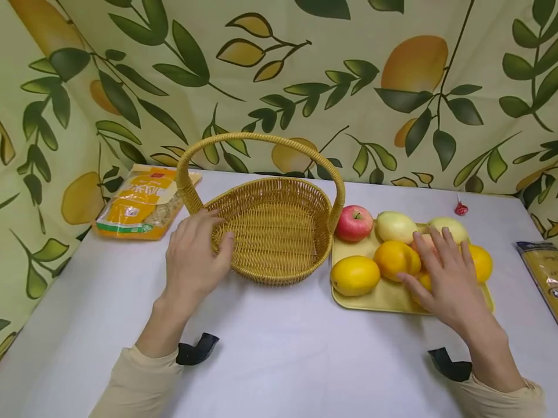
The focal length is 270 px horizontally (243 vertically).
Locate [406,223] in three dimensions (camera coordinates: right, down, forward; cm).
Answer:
(25.7, 3.3, 51.7)

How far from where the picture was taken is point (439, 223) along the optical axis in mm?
513

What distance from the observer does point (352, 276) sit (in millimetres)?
444

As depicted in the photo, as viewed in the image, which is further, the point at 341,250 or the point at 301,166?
the point at 301,166

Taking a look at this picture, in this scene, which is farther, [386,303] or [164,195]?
[164,195]

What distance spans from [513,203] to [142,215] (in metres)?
0.876

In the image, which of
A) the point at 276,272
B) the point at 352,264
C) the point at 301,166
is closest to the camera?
the point at 352,264

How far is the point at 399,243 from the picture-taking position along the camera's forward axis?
1.581ft

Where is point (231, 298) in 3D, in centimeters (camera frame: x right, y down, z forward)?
(-8.4, 17.9, 49.4)

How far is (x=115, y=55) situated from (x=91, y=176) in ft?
0.792

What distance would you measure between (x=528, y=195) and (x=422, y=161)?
324 mm

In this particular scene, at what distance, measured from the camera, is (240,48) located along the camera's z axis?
0.438 m

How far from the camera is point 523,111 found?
458 millimetres

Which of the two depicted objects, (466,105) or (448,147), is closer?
(466,105)

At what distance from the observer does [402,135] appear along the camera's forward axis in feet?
1.776

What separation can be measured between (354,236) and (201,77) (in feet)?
1.425

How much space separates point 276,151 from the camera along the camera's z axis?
64.9cm

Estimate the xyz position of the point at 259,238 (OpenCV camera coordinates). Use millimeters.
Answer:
(-39, 68, 574)

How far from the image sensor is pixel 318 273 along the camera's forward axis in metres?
0.522

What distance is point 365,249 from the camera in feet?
1.784

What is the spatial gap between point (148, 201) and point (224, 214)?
0.525 ft

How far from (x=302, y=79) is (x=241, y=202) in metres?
0.296

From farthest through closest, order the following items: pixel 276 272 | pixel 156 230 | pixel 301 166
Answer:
1. pixel 301 166
2. pixel 156 230
3. pixel 276 272
